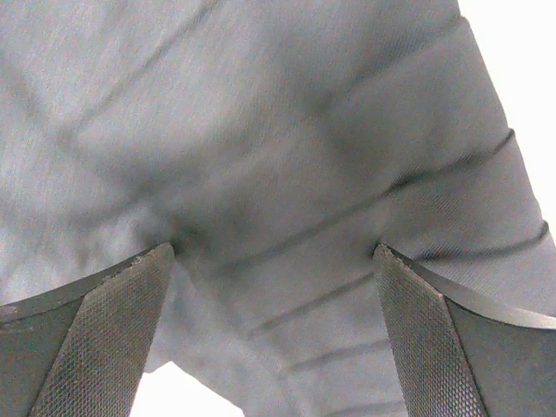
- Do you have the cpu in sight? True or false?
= False.
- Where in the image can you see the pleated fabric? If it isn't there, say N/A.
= (287, 156)
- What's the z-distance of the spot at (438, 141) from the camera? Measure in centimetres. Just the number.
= 11.5
